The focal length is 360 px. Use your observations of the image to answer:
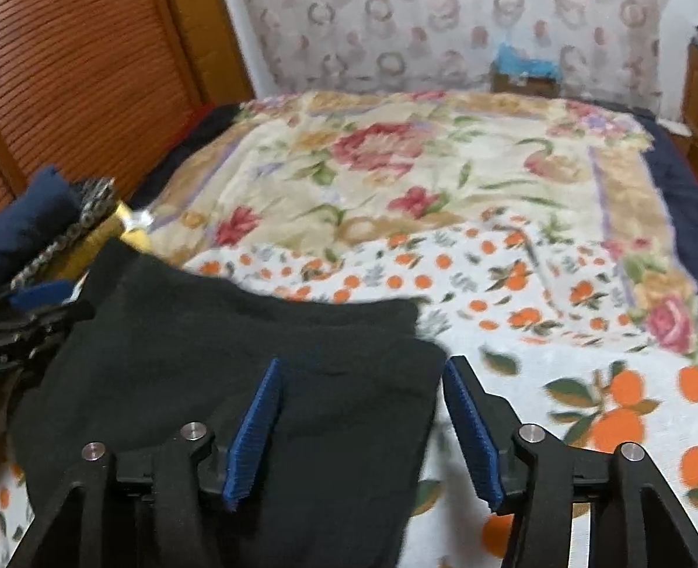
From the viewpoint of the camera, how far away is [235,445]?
76mm

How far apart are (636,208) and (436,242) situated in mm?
467

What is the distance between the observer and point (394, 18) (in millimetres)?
1413

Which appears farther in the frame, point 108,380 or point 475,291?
point 475,291

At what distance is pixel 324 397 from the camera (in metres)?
0.13

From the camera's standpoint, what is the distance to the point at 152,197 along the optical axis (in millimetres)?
882

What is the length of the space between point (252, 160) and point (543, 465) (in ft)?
3.29

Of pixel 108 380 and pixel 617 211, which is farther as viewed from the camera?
pixel 617 211

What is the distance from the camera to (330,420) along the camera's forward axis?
12.2 centimetres

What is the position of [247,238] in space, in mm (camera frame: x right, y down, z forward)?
(-208, -92, 715)

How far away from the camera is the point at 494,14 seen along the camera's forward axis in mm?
1223

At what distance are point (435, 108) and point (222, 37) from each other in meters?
1.47

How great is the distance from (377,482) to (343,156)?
34.12 inches

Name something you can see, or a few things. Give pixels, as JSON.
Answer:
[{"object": "slatted wooden door", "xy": [51, 46]}]

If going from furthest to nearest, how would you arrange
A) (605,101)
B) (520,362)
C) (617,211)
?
(605,101)
(617,211)
(520,362)

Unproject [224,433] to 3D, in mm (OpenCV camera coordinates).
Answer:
(-31, 37, 80)

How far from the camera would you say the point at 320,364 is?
0.464 feet

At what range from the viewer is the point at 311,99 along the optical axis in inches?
45.89
